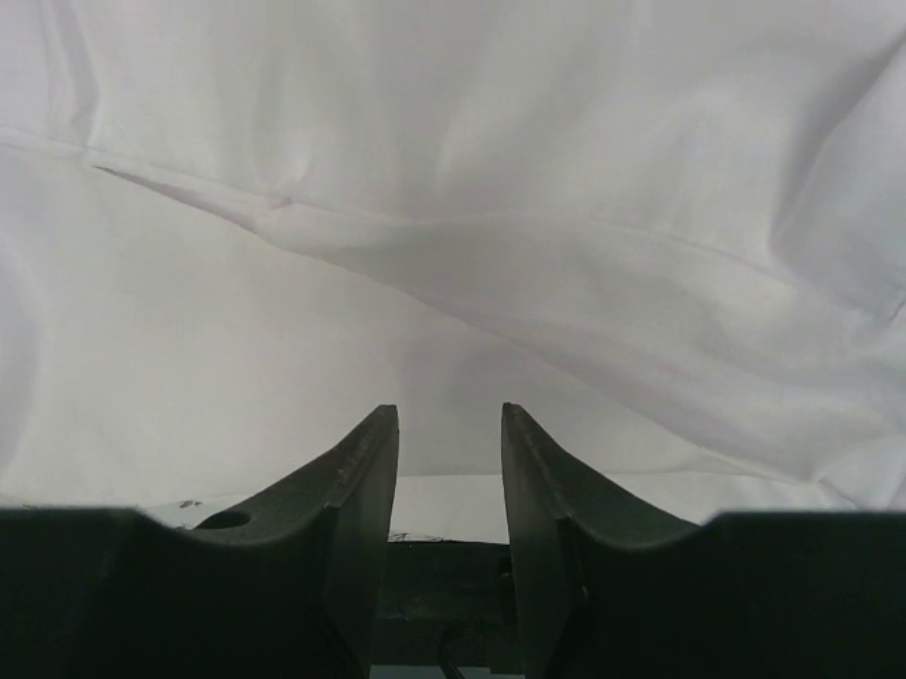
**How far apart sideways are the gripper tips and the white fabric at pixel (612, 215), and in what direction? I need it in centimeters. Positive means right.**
+5.1

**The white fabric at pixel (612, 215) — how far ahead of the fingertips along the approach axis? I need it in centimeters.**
6.1

